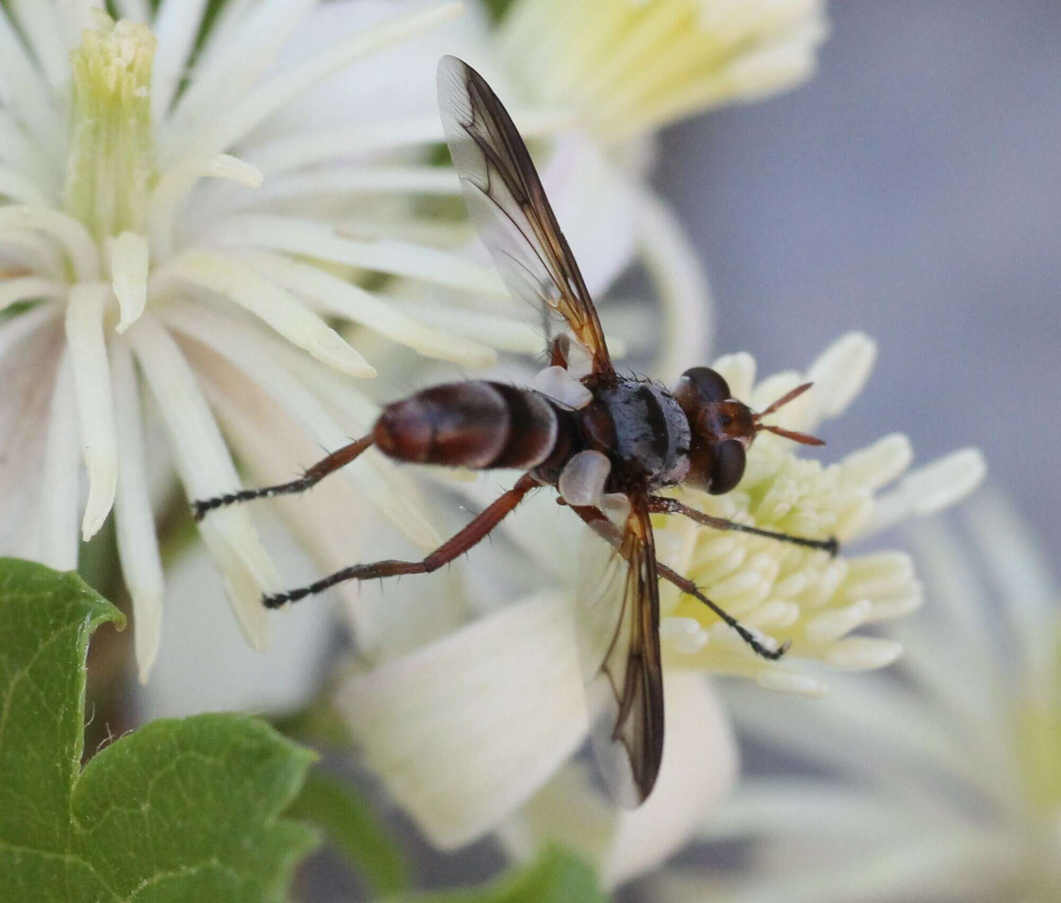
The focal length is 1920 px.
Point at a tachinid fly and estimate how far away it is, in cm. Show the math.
Pixel: (566, 444)
Edges: (444, 62), (650, 788)
Apparent size = sqrt((650 - 444)^2 + (788 - 62)^2) = 755 px
Real size ≈ 1.7 cm
Distance = focal length * real size / apparent size = 1920 * 1.7 / 755 = 4.3 cm
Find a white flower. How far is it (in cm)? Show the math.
Pixel: (525, 647)
Edges: (393, 790), (971, 451)
Apparent size = sqrt((971 - 393)^2 + (790 - 451)^2) = 670 px
Real size ≈ 1.5 cm
Distance = focal length * real size / apparent size = 1920 * 1.5 / 670 = 4.3 cm
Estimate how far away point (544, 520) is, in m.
0.046
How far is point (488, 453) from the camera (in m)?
0.042
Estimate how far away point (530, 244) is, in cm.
4.6
